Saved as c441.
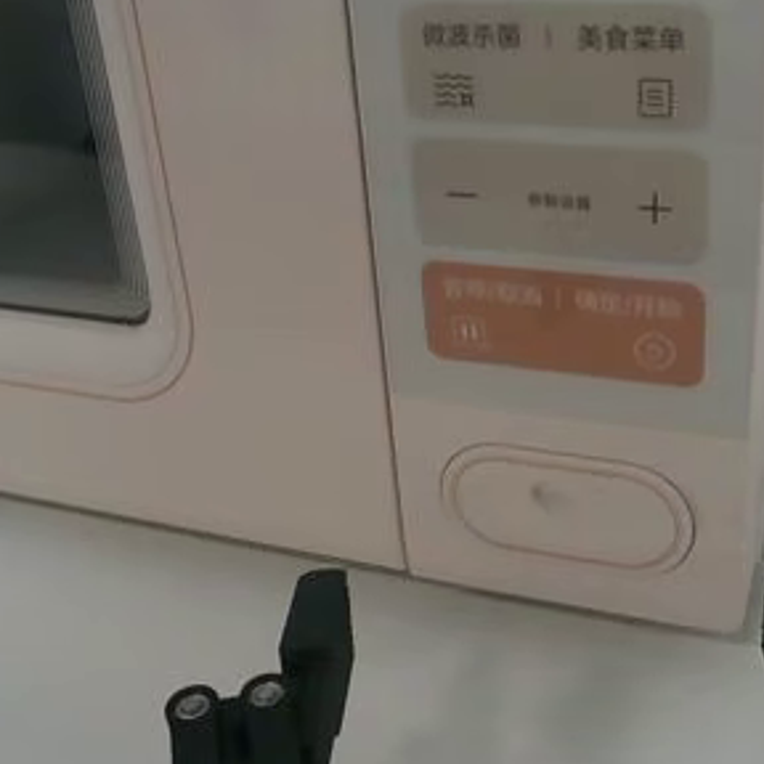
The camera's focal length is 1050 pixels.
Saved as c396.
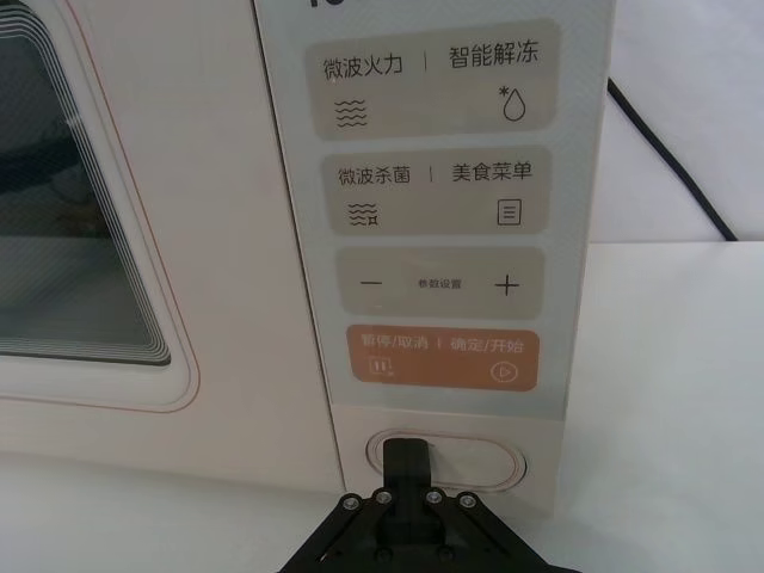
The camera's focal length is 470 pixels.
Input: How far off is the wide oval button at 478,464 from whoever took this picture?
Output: 16.4 centimeters
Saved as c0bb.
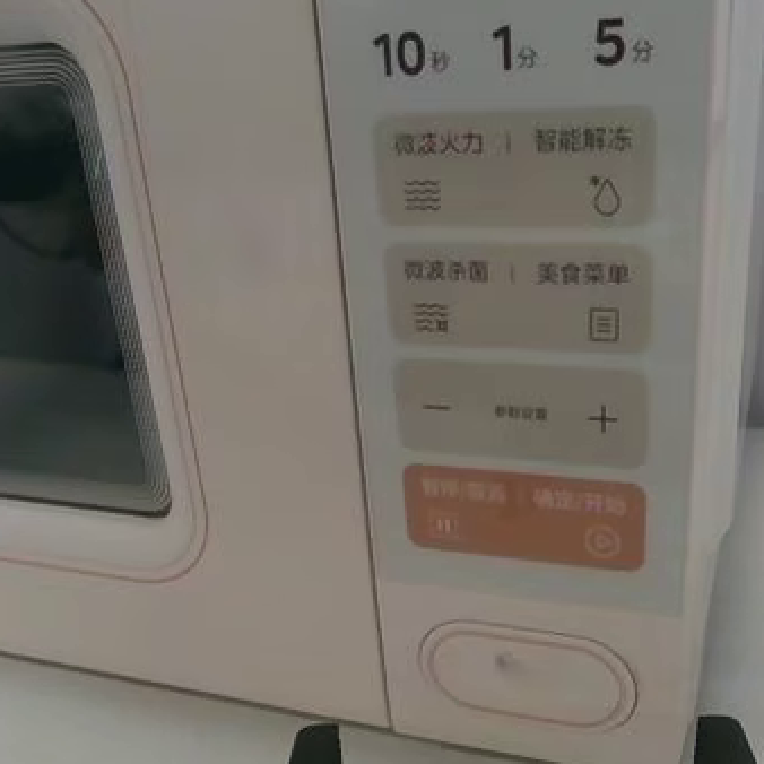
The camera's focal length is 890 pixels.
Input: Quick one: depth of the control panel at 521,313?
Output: 18.7 centimeters
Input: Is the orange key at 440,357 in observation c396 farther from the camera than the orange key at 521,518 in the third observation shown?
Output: No
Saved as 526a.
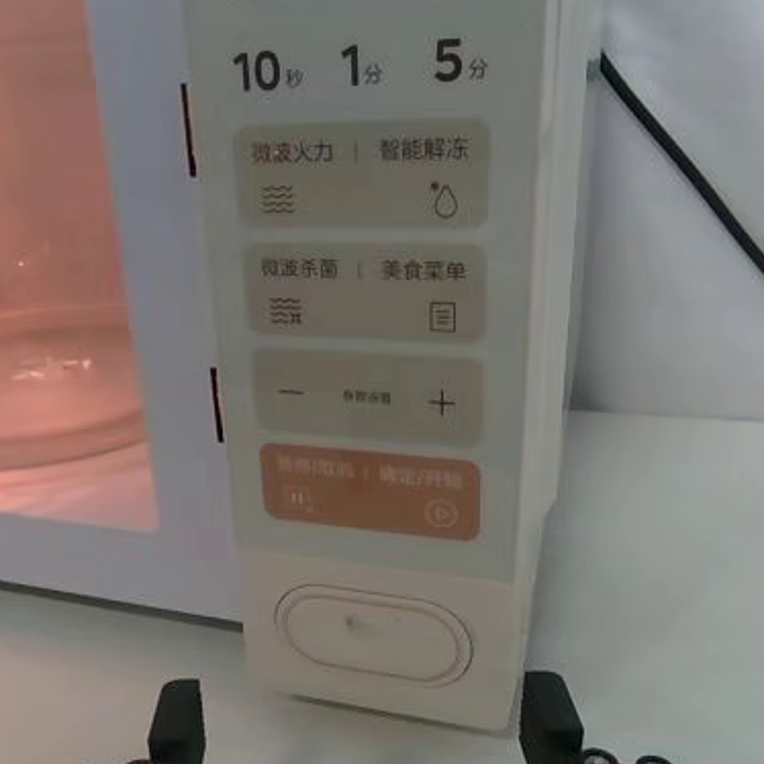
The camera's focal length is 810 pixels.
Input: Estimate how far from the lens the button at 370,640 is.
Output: 22.6 centimeters
